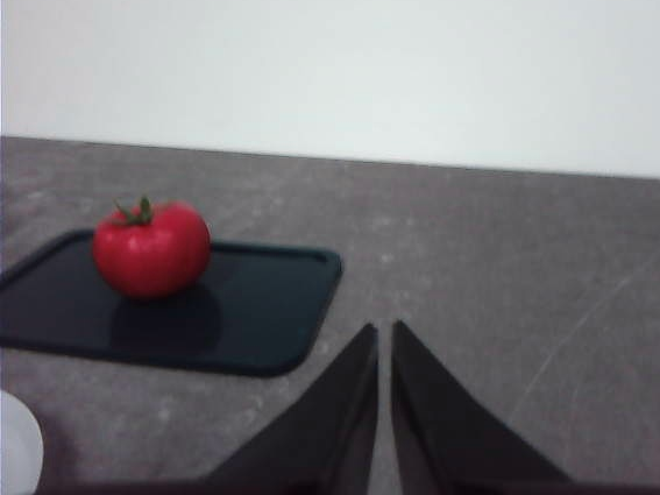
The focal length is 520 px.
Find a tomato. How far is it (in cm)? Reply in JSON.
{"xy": [153, 248], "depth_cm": 37.8}
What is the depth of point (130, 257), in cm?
37.4
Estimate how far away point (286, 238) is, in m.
0.516
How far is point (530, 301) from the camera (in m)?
0.426
